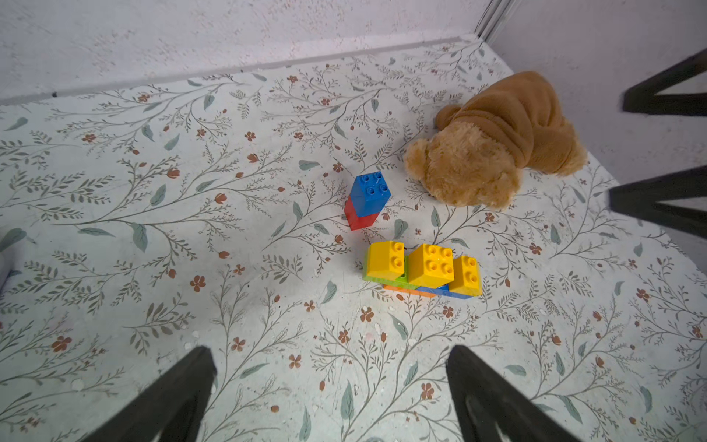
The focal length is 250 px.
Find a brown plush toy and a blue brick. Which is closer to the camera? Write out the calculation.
Brown plush toy: pixel (502, 134), depth ≈ 30.2 cm
Blue brick: pixel (369, 190), depth ≈ 27.2 cm
Depths: 27.2 < 30.2
Closer: blue brick
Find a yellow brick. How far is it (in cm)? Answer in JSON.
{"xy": [431, 261], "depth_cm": 24.4}
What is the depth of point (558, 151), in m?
0.308
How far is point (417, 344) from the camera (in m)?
0.282
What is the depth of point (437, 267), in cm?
24.2
